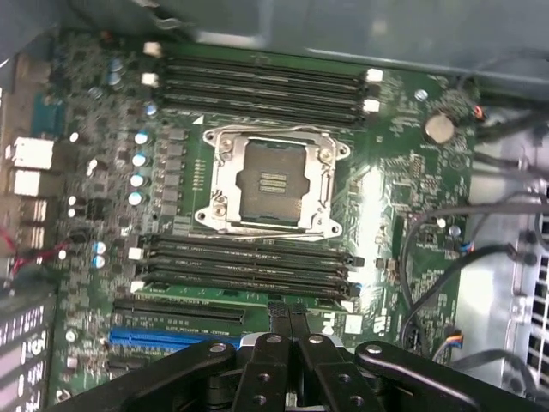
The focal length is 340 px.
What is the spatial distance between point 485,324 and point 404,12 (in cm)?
23.7

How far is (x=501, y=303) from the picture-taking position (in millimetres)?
266

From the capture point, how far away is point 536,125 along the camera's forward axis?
0.260 meters

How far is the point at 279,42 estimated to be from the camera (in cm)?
22.8

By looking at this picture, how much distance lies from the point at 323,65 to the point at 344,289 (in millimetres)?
157

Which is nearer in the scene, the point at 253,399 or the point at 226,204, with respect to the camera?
the point at 253,399

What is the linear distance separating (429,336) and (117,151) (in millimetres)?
262

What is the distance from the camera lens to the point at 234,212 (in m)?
0.231

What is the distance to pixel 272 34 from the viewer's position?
0.220m

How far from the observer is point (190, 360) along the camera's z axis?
93mm

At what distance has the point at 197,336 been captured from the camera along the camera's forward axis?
239 mm

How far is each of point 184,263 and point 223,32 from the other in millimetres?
161

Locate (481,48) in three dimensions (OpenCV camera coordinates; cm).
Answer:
(12.9, -10.0, 20.7)

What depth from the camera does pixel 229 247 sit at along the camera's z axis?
236 millimetres

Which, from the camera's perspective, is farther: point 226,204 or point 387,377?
point 226,204

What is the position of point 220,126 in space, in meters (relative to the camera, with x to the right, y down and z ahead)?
(-0.038, -0.059, 0.239)

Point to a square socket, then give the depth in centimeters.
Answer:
(272, 182), 23.7 centimeters
